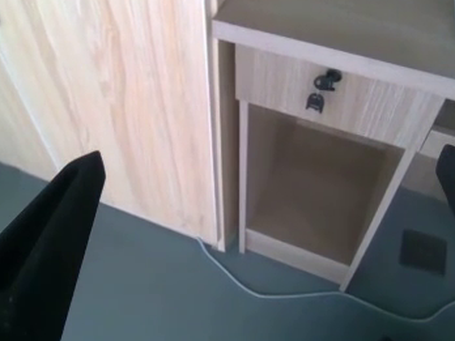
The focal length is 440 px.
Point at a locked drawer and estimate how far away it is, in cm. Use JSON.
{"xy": [375, 109], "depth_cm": 61.5}
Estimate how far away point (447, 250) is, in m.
1.127
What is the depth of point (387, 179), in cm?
79.0
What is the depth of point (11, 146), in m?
1.080
